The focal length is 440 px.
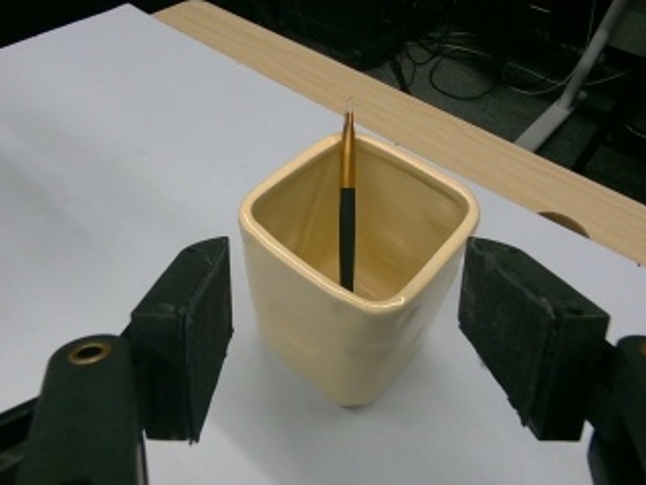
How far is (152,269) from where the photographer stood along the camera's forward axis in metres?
0.291

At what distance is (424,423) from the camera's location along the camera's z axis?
0.778 feet

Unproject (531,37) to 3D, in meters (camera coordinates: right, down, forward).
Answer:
(0.872, -0.858, 1.851)

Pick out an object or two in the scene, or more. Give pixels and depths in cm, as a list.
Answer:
- cup (358, 304): 15.3 cm

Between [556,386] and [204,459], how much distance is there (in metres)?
0.198

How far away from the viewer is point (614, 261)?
30.9cm

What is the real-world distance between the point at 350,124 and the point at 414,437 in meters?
0.164

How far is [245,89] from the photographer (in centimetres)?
42.8

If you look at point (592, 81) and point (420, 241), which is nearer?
point (420, 241)

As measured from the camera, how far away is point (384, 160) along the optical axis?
21.0 centimetres

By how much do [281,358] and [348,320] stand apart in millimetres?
108

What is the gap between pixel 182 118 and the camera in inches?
15.58

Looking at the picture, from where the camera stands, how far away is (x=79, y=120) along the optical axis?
38.8 centimetres

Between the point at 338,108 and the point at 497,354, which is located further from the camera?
the point at 338,108

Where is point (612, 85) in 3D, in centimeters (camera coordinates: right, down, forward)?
(103.2, -55.8, 158.5)

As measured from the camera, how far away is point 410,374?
0.254 meters

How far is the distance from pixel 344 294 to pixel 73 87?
1.313 ft
